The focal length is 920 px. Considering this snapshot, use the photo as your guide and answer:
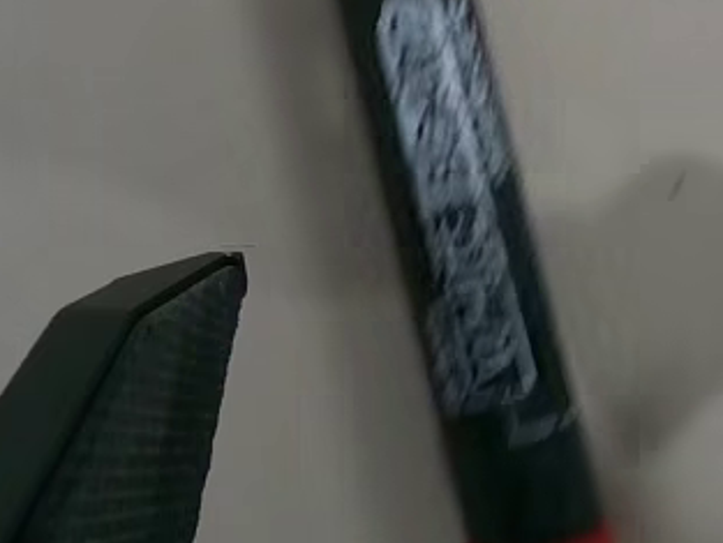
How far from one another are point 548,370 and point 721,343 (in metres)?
0.028

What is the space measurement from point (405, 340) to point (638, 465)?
36 millimetres

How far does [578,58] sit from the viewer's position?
120 millimetres

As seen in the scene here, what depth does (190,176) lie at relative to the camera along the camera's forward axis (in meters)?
0.121

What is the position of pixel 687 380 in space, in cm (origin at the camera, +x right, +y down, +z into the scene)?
(4.4, 1.5, 11.9)

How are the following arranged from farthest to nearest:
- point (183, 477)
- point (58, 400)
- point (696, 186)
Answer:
point (696, 186) > point (183, 477) > point (58, 400)

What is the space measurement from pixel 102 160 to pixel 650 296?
0.074 meters

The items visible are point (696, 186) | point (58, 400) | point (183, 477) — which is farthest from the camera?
point (696, 186)

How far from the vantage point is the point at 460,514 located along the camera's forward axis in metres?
0.121

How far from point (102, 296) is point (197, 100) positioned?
0.046 m

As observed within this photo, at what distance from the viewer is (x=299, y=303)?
12.1 centimetres

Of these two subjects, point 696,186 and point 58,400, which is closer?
point 58,400

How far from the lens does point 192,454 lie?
92mm

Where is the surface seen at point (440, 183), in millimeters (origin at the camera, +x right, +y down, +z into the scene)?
(9, -10, 107)

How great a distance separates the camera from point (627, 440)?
12.1 centimetres

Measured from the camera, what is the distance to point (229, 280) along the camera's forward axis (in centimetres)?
9.9

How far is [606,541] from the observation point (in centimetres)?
11.1

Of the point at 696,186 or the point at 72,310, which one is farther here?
the point at 696,186

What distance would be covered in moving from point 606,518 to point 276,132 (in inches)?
2.66

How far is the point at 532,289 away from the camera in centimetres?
10.9

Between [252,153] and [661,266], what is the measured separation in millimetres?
56

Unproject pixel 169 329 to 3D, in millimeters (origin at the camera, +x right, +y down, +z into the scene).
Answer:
(-17, 5, 84)

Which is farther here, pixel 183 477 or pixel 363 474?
pixel 363 474
